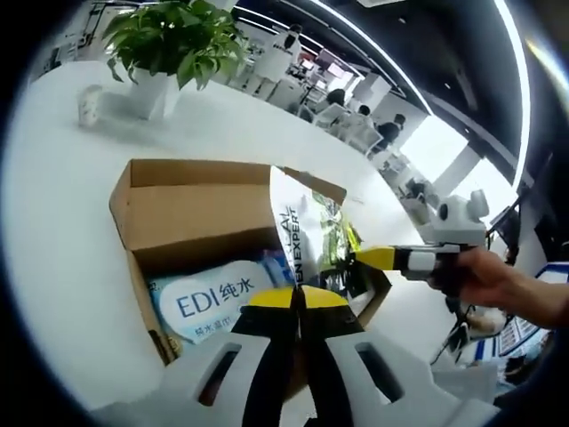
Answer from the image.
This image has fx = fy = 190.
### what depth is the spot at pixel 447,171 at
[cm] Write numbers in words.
three hundred seventy-five centimetres

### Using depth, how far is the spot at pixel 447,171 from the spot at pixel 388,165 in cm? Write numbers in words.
one hundred seventy-eight centimetres

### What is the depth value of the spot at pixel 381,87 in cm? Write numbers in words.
four hundred eighty-nine centimetres

